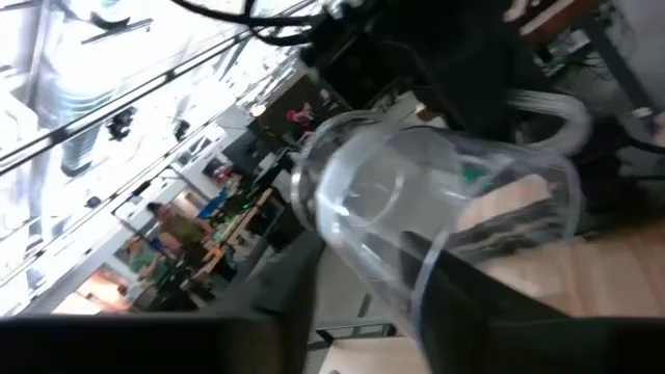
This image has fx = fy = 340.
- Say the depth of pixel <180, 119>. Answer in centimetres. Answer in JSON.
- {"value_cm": 459}
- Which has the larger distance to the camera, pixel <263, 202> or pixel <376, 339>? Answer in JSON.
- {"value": "pixel <263, 202>"}
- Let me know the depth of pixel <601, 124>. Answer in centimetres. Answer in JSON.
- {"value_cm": 38}
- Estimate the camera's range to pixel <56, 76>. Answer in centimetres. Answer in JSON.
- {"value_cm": 308}
